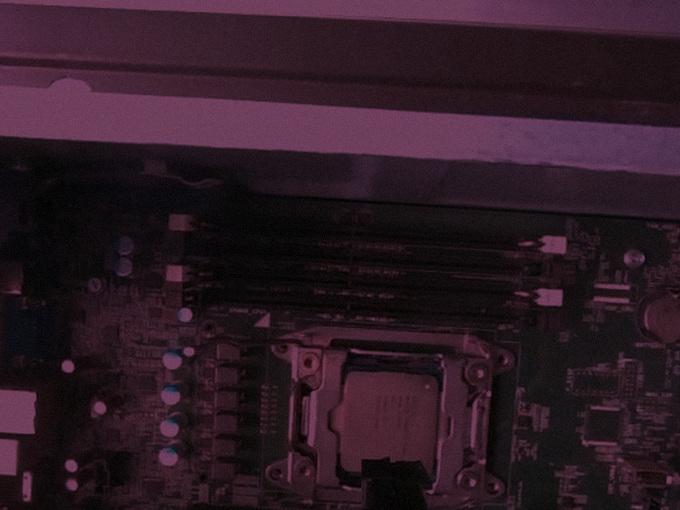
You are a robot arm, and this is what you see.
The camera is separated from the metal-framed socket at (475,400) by 21.8 centimetres.
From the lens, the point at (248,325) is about 23.1 centimetres away.
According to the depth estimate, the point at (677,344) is 22.0 centimetres from the camera.
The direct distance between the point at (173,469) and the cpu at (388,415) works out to 9.9 centimetres.
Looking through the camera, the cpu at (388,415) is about 21.8 centimetres away.
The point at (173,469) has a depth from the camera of 23.2 centimetres.
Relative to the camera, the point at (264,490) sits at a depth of 23.0 centimetres.
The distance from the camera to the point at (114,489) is 23.3 centimetres.
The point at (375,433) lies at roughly 21.9 centimetres from the camera.
